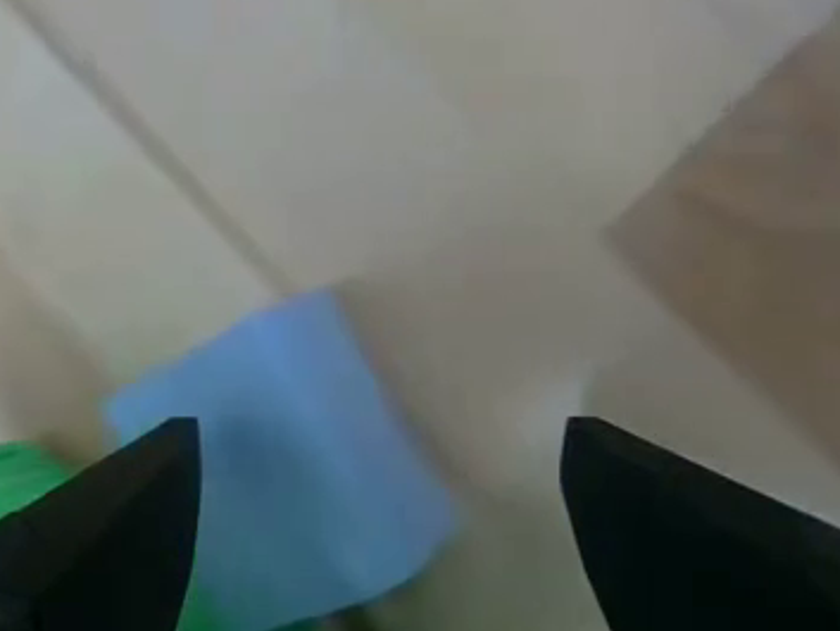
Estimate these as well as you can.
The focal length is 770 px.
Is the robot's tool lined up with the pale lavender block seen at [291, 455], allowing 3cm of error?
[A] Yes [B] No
A
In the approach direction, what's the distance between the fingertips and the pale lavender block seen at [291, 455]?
1.2cm.
